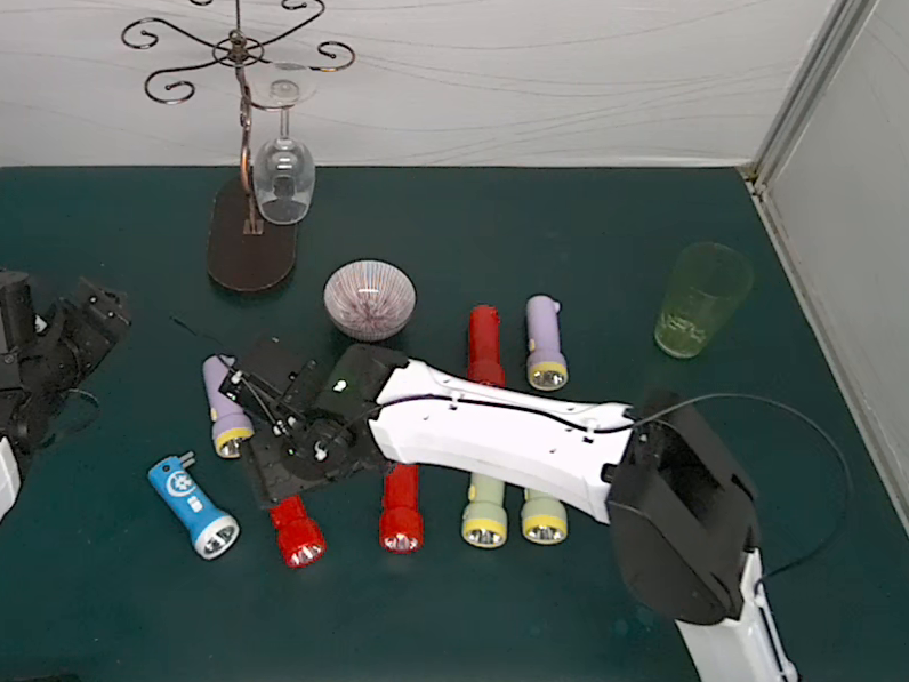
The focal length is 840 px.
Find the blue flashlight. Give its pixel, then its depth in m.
(210, 534), 0.854 m
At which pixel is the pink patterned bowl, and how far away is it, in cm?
(371, 295), 107.4 cm
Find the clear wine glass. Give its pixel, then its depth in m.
(282, 175), 0.950 m
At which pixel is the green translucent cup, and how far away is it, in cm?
(712, 275), 98.4 cm
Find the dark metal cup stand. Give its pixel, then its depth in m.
(247, 56), 0.919 m
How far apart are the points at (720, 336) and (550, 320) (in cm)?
20.6
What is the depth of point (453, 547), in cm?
88.3
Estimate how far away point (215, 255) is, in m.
1.130
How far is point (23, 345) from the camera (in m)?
0.666
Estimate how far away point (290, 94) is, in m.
0.846
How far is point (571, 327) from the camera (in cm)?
104.2
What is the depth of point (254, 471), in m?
0.784
